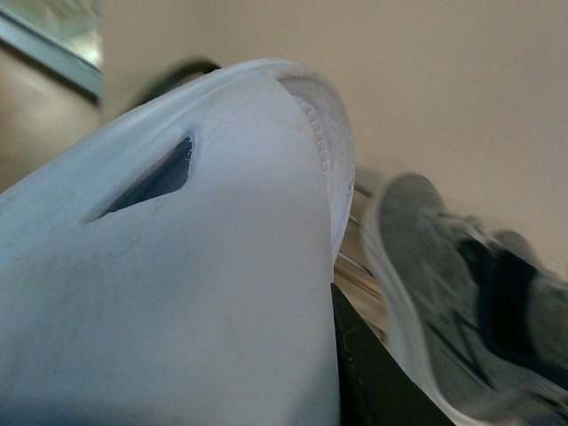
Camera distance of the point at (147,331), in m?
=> 0.063 meters
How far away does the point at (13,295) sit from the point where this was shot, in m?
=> 0.067 meters
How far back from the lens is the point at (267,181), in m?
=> 0.079 meters
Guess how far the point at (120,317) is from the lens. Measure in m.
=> 0.064 meters
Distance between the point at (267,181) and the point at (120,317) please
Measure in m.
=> 0.040 meters
